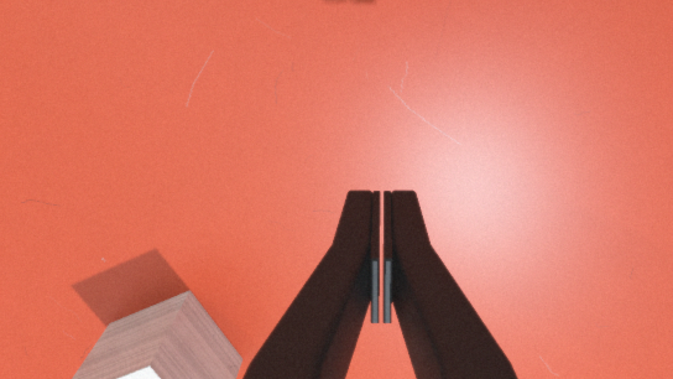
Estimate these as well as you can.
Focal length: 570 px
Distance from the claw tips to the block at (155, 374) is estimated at 0.13m.
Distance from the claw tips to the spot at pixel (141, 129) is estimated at 0.13m.
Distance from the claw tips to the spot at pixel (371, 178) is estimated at 0.09m.
